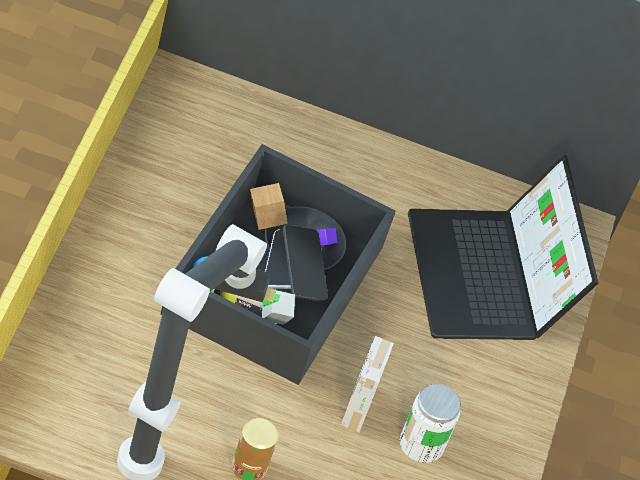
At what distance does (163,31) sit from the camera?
4812mm

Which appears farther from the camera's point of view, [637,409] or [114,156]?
[637,409]

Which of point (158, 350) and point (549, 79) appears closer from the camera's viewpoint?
point (158, 350)

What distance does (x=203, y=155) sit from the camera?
15.400ft

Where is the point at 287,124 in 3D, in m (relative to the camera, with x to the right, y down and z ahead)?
(-0.068, -0.240, 4.794)

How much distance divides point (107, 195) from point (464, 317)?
74.8 centimetres

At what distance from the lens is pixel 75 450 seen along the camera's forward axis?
419.2 centimetres

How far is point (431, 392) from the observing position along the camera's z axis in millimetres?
4253

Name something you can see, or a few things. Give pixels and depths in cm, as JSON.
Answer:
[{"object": "box", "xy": [367, 384], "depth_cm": 423.2}, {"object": "phone", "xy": [305, 263], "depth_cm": 443.5}]

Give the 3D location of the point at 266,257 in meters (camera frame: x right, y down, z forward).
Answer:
(-0.106, 0.035, 4.558)

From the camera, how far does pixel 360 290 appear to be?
14.956ft

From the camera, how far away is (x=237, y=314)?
4.319 m

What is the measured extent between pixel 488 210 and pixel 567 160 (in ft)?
0.734

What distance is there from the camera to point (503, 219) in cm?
473.6

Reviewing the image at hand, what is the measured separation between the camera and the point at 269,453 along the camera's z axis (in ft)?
13.650

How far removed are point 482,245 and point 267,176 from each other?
1.511ft

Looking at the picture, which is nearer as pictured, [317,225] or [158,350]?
[158,350]

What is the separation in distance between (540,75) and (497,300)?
0.457 meters
